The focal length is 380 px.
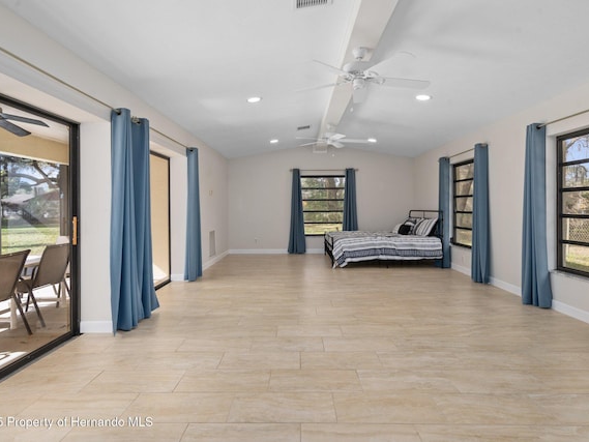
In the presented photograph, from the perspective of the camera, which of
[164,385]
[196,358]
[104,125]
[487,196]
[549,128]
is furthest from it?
[487,196]

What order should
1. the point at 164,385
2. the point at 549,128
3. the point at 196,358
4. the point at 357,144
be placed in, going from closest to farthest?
1. the point at 164,385
2. the point at 196,358
3. the point at 549,128
4. the point at 357,144

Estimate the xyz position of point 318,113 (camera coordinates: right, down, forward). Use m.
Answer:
(0.40, -1.78, 6.33)

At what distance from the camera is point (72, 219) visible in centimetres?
343

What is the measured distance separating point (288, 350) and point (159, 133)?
3.22 metres

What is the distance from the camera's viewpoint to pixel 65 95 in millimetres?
2849

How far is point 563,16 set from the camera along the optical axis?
108 inches

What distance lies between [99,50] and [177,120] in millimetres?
2406

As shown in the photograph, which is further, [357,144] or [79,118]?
[357,144]

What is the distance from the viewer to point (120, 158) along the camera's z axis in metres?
3.45

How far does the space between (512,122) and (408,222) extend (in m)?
3.78

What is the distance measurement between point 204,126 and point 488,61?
400 cm

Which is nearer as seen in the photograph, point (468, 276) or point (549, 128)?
point (549, 128)

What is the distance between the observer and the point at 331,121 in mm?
6431

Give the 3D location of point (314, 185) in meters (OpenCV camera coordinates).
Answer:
(0.51, -0.90, 9.79)

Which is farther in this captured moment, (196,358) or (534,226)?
(534,226)

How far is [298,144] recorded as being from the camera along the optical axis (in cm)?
901

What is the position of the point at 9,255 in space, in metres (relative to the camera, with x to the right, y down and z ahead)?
(-2.00, 0.24, 2.70)

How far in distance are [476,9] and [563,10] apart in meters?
0.57

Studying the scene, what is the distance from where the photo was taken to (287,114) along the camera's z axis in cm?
606

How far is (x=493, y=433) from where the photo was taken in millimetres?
1901

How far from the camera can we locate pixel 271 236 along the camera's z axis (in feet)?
31.9

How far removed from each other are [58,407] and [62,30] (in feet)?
7.91
